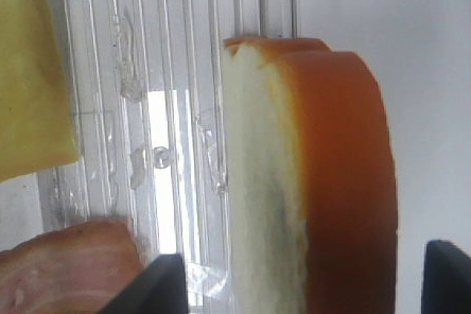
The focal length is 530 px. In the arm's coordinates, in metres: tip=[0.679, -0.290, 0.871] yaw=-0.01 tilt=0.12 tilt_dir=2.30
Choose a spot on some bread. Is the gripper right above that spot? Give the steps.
Bread: at (310, 163)
Spot straight below the gripper: (295, 285)
Offset right in the picture ~ 0.003 m
Offset up in the picture ~ 0.029 m
Picture right, in the arm's axes = (cos(yaw), sin(yaw)) = (cos(-0.01), sin(-0.01)) = (1.000, -0.010)
Picture up, in the arm's axes = (-sin(yaw), cos(yaw)) = (0.010, 1.000)
Move = offset right * picture right + offset up * picture up = 0.003 * (1.000, -0.010) + 0.029 * (0.010, 1.000) = (0.003, 0.029) m
New position = tip + move = (0.679, -0.290) + (0.003, 0.029) = (0.682, -0.261) m
Distance to move = sqrt(0.003**2 + 0.029**2) = 0.029 m
Lined up (within 0.02 m)? 0.029 >= 0.02, so no
